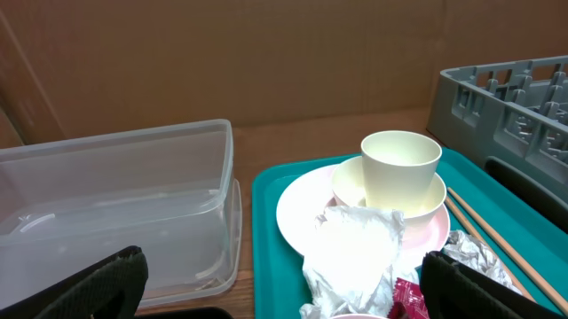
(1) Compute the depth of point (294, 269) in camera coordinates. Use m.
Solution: 0.286 metres
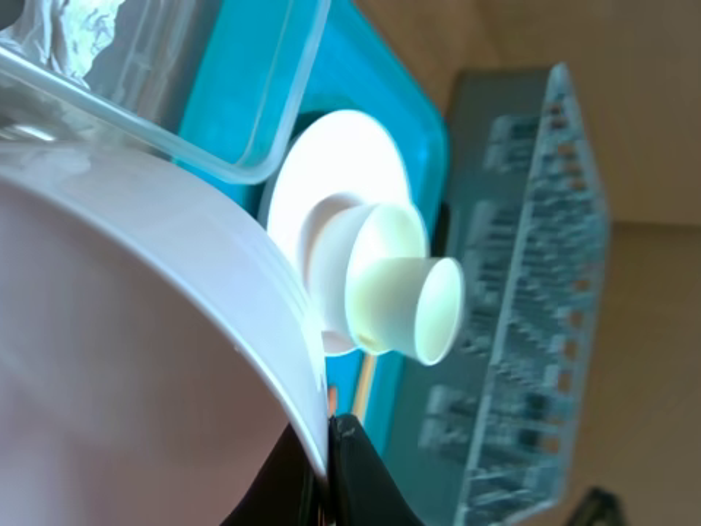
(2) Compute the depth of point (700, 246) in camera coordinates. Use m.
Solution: 1.014 metres
